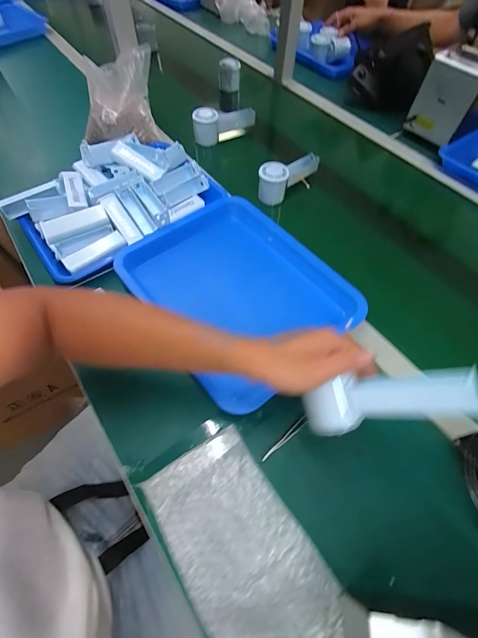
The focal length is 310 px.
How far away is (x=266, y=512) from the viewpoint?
0.340 m

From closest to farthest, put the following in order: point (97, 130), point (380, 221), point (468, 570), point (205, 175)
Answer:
point (468, 570)
point (205, 175)
point (97, 130)
point (380, 221)

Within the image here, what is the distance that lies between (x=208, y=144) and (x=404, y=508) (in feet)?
2.577

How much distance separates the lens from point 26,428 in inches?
39.33

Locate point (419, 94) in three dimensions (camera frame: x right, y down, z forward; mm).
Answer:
(410, -509, 700)

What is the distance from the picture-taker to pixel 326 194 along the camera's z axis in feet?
2.239

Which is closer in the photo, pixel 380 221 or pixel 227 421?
pixel 227 421

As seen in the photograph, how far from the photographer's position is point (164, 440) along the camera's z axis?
15.22 inches

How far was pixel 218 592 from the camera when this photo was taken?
303 mm

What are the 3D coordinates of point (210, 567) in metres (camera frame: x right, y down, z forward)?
(-0.029, 0.254, 0.315)

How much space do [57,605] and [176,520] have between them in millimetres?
121

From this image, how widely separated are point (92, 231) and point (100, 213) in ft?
0.108

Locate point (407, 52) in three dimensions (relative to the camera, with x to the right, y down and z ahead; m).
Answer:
(0.443, -0.698, 0.811)

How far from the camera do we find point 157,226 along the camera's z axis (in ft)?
1.724

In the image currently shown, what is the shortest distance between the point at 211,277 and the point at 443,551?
0.487m

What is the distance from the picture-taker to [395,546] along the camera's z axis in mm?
359

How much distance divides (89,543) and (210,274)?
43.8 cm

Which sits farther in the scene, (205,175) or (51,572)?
(205,175)

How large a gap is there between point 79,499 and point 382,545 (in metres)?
0.407

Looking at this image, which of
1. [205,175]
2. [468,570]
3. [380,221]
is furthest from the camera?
[380,221]

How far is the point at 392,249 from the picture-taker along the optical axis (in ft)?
2.544

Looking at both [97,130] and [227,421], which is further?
[97,130]

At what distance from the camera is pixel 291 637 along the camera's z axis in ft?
0.948
